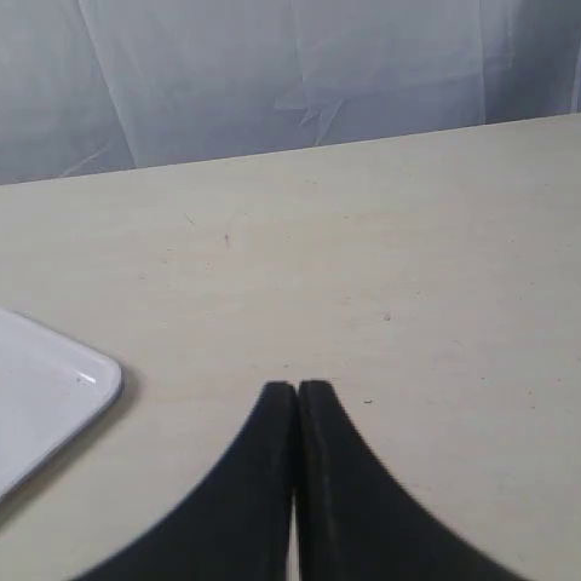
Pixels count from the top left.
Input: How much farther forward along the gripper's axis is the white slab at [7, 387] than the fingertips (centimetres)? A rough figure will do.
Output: The gripper's remaining advance to be level with the white slab at [7, 387] is 25cm.
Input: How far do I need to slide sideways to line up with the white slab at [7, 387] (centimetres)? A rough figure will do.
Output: Lining my fingers up with the white slab at [7, 387] takes a sideways move of 19cm left.
